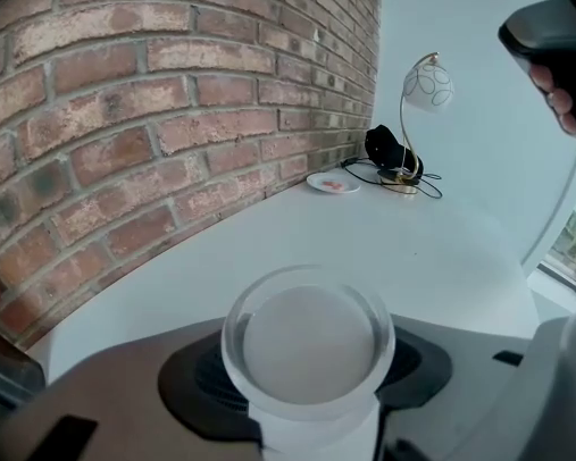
<question>depth check: the surface at x=460, y=207 vs the surface at x=403, y=224, which is farther</question>
<answer>surface at x=460, y=207</answer>
<question>depth check: the surface at x=439, y=128 vs the surface at x=330, y=207, which is farther</question>
<answer>surface at x=439, y=128</answer>
<question>depth check: the surface at x=444, y=212 vs the surface at x=366, y=179, which is farther</question>
<answer>surface at x=366, y=179</answer>
<question>Judge whether the surface at x=203, y=102 lies more than 48 centimetres away from the camera.</question>
<answer>no</answer>
